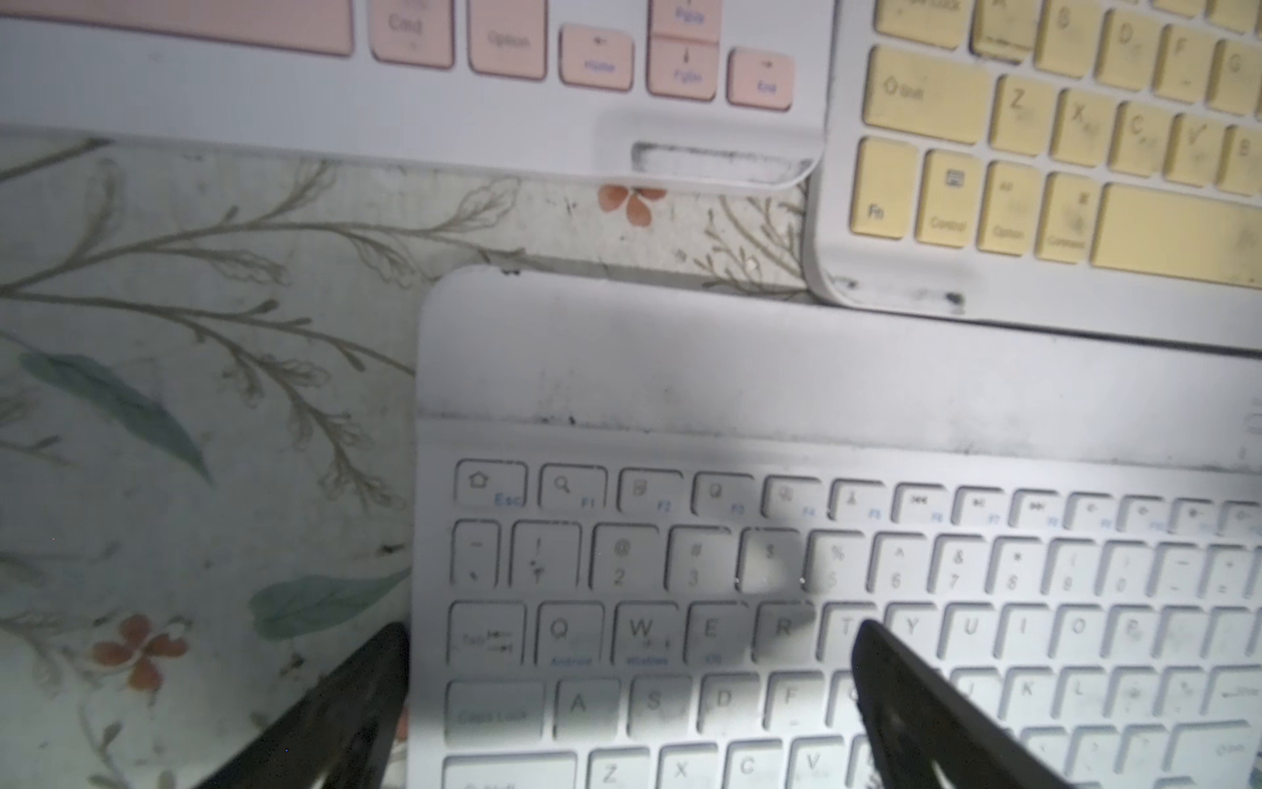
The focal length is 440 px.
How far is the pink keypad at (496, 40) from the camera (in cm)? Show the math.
Real size ≈ 1.4 cm
Edges: (468, 40), (545, 40)
Size in the image = 545 - 468 = 77 px
Distance from the camera = focal length · real size / size in the image = 440 · 1.4 / 77 = 8.0 cm
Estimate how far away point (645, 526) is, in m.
0.096
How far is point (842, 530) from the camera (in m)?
0.103
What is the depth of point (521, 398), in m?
0.090
